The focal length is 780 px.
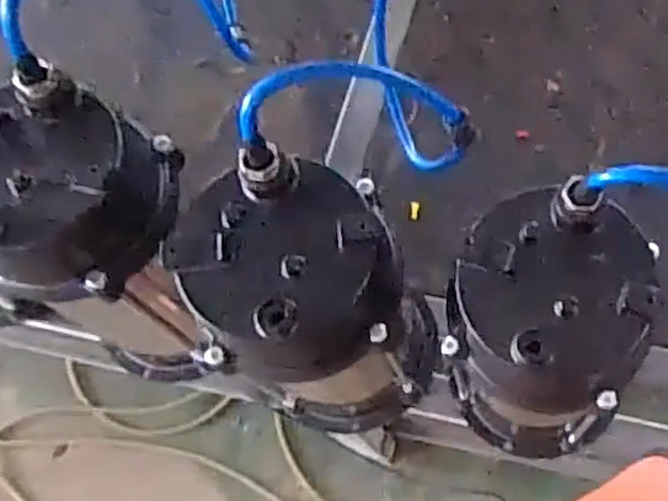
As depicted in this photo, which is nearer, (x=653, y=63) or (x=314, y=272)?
(x=314, y=272)

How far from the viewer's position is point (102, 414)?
1408mm

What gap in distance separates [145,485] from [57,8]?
923 mm

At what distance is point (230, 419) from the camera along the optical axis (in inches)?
56.21

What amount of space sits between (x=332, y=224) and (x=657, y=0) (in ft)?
1.659

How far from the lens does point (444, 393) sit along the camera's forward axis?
0.641 meters

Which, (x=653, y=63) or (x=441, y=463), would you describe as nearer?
(x=653, y=63)

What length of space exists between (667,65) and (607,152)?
0.111m

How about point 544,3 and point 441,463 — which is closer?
point 544,3

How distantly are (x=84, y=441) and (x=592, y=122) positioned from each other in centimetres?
112.0

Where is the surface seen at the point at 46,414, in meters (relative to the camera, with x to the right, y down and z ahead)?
(-0.454, 0.269, 1.404)

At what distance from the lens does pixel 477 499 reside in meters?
1.285

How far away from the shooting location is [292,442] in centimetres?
138.7

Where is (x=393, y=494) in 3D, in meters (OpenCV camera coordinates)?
(0.108, 0.425, 1.364)

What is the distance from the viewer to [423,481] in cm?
132.7

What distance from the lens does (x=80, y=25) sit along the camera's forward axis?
2.809 ft

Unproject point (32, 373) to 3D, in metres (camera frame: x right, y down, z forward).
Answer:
(-0.503, 0.214, 1.489)

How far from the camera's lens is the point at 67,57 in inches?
32.48

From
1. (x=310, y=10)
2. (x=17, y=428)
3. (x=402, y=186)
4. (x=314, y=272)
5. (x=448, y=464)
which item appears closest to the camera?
(x=314, y=272)

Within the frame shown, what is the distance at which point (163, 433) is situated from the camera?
1419 mm

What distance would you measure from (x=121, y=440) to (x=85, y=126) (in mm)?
1083

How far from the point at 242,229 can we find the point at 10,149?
0.140 m

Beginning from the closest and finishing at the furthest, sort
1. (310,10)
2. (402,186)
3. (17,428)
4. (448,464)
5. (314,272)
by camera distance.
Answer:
(314,272), (402,186), (310,10), (448,464), (17,428)
